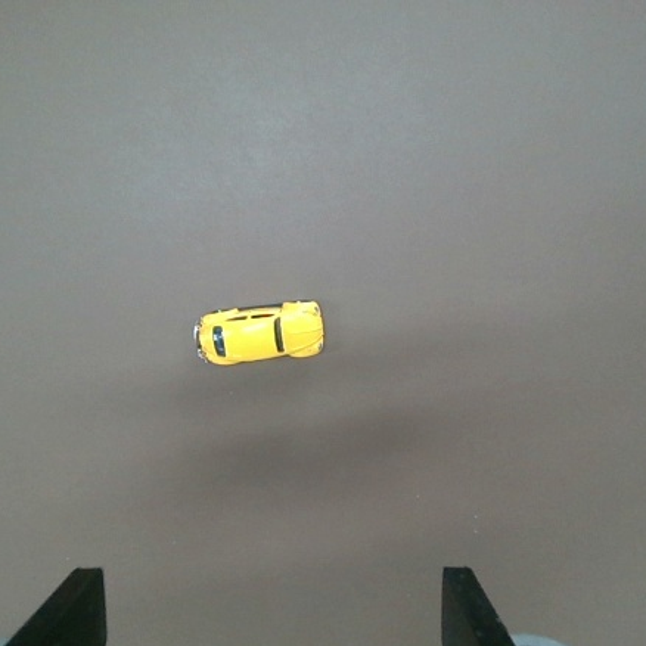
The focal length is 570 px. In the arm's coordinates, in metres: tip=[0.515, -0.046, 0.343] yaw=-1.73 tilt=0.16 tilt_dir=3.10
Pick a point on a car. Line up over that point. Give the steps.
Car: pixel (258, 332)
Spot straight below the gripper: (290, 342)
Error right in the picture: about -0.026 m
Error up in the picture: about 0.009 m
Picture right, in the arm's axes = (cos(yaw), sin(yaw)) = (cos(-1.73), sin(-1.73)) = (-0.159, -0.987)
Picture up, in the arm's axes = (-sin(yaw), cos(yaw)) = (0.987, -0.159)
Move = error right * picture right + error up * picture up = -0.026 * (-0.159, -0.987) + 0.009 * (0.987, -0.159) = (0.013, 0.024) m
Target = tip + move = (0.515, -0.046) + (0.013, 0.024) = (0.528, -0.022) m
Length of the move = sqrt(0.013^2 + 0.024^2) = 0.027 m
Already lined up (within 0.02 m)? 0.027 >= 0.02, so no
